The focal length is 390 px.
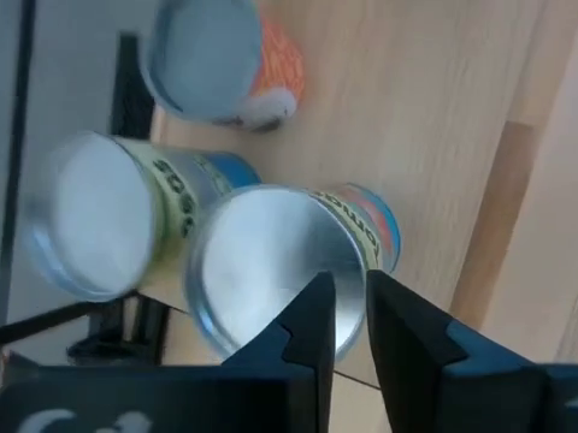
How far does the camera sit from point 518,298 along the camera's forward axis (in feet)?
0.739

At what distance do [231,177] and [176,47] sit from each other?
6.5 cm

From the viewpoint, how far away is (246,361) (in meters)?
0.059

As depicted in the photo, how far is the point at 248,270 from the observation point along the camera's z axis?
0.133 metres

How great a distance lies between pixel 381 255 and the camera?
6.37 inches

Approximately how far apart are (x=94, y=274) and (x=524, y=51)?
0.695 feet

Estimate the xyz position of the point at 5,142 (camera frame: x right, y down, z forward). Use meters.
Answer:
(-1.092, -0.286, 1.563)

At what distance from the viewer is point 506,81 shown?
0.182 meters

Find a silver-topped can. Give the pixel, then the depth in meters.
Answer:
(272,274), 0.131 meters

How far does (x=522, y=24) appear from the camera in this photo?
0.583 feet

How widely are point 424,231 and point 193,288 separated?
0.122m

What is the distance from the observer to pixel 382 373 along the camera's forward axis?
88 millimetres

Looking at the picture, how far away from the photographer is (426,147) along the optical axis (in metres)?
0.197

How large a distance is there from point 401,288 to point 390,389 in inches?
0.90

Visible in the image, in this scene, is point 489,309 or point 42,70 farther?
point 42,70

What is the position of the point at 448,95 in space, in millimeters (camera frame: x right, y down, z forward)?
(80, -61, 192)

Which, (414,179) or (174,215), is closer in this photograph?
(174,215)

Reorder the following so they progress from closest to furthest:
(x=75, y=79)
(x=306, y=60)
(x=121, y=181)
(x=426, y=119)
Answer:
(x=121, y=181) → (x=426, y=119) → (x=306, y=60) → (x=75, y=79)
